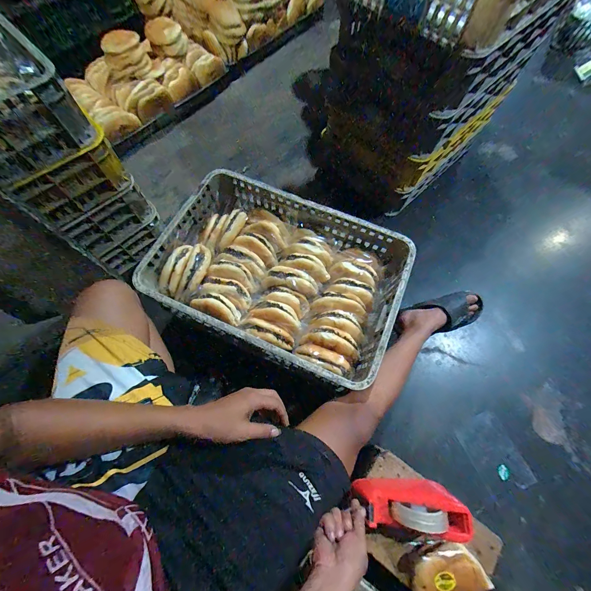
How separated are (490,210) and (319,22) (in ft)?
5.07

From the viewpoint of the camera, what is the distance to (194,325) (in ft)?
2.41

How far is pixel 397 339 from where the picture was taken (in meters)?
0.79

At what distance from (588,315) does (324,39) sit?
2.08m

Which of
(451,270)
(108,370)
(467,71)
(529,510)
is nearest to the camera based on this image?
(108,370)

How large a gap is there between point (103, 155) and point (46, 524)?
27.58 inches

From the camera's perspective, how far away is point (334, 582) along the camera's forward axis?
1.211ft

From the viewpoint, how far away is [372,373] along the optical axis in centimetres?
58.0

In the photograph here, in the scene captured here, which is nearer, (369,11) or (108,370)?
(108,370)

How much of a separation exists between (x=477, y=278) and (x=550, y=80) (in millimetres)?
1226

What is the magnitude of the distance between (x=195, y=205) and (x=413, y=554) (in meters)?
0.96

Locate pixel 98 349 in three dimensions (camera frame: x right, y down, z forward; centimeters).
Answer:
(-34.9, 9.6, 48.0)

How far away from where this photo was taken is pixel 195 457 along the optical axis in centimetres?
43.7

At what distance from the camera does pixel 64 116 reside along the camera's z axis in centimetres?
54.8

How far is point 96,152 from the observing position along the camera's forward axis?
0.61 metres

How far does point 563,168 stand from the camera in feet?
4.13

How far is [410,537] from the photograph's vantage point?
1.840ft

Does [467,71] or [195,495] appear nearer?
[195,495]

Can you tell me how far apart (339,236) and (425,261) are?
55.1 cm

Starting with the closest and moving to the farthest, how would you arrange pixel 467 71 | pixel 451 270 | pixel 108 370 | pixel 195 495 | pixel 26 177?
pixel 195 495, pixel 108 370, pixel 26 177, pixel 467 71, pixel 451 270

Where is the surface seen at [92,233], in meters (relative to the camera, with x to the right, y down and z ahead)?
(-0.555, -0.171, 0.742)

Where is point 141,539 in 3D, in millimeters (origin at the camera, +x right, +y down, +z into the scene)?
(-176, 280, 310)
